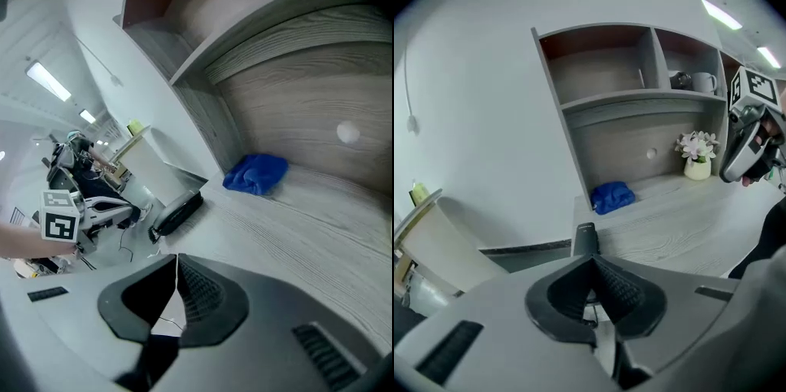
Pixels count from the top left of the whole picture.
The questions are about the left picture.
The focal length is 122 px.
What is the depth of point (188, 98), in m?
0.268
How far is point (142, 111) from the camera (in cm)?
111.3
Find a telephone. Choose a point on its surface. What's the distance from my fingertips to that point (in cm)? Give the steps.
Where the fingertips would meet: pixel (171, 253), depth ~ 10.7 cm
Telephone: pixel (178, 211), depth ~ 37.4 cm
Forward = object depth - fingertip depth = 37.4 - 10.7 = 26.7 cm
Right of the fingertips ~ 0.4 cm
Down from the fingertips ~ -0.5 cm
Total distance = sqrt(forward**2 + right**2 + down**2) = sqrt(26.7**2 + 0.4**2 + (-0.5)**2) = 26.7 cm
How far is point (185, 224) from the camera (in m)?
0.384
